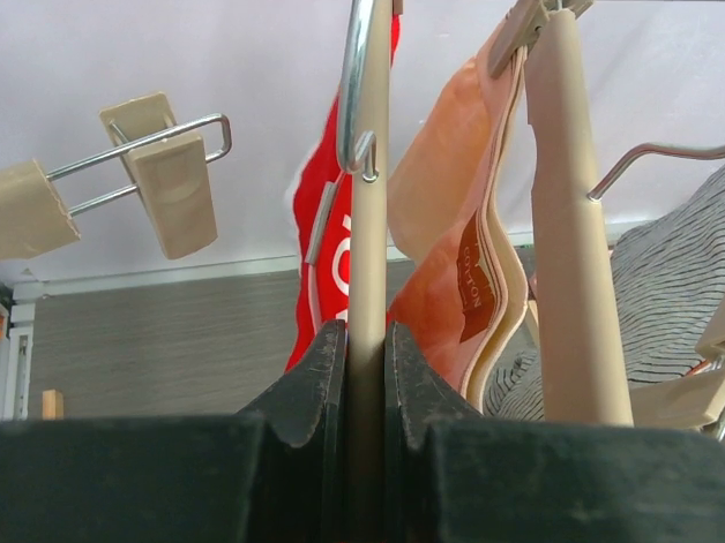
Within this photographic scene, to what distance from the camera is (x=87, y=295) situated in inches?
23.95

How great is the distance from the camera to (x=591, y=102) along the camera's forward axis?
554 millimetres

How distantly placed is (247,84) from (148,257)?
11.22 inches

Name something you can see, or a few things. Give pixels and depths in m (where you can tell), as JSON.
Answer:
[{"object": "hanger", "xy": [370, 249]}, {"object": "bare clip", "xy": [167, 180], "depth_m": 0.145}]

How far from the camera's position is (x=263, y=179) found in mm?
543

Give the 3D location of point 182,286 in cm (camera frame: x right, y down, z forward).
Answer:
(-22.8, 1.9, 63.5)

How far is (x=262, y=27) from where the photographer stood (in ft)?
1.287

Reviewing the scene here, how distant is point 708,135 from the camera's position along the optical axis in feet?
2.163

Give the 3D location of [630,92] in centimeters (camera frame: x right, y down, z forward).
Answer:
(30.1, -20.1, 55.3)

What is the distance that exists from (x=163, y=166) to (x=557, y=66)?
0.467ft

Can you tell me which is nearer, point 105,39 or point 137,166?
point 137,166

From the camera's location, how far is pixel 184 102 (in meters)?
0.435

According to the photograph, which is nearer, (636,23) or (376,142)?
(376,142)

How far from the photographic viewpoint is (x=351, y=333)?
123mm

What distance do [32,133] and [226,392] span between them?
32.7 centimetres

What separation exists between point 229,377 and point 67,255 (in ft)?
0.770

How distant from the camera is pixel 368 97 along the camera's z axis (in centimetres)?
14.0

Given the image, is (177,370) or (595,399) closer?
(595,399)
